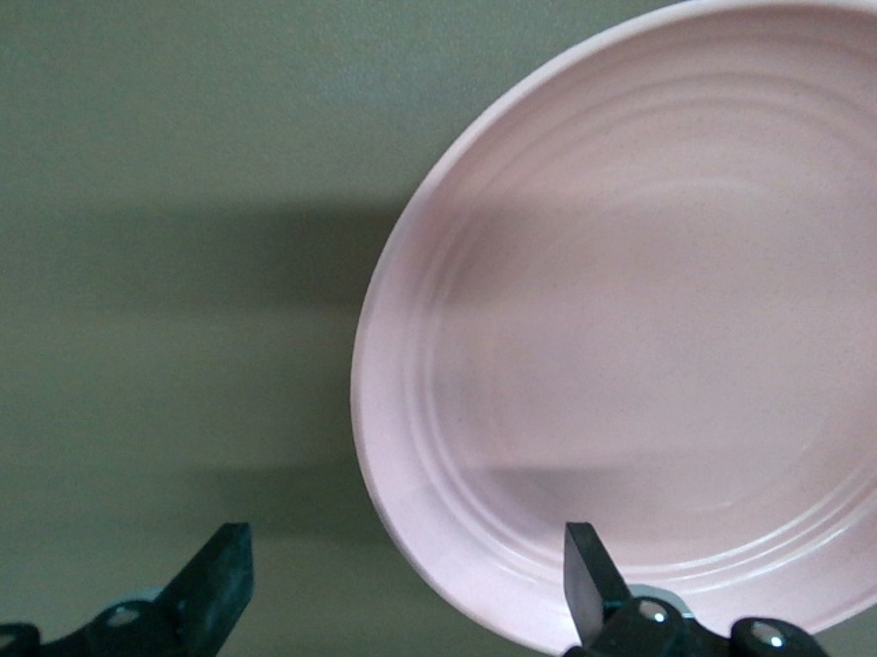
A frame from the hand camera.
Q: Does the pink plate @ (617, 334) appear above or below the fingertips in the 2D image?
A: Above.
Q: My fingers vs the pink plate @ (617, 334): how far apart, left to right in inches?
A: Right by 2.5 in.
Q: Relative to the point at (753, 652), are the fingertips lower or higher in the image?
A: Higher.
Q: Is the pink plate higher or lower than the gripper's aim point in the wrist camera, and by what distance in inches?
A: Up by 2.5 in.
